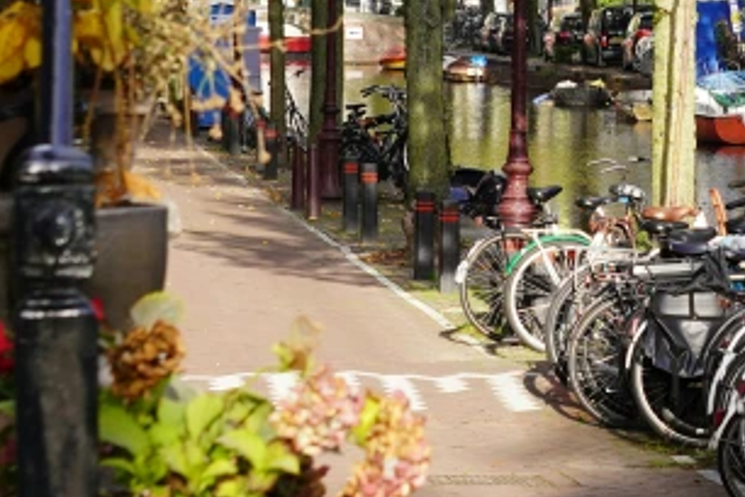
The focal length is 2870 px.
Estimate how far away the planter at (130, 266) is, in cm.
492.2
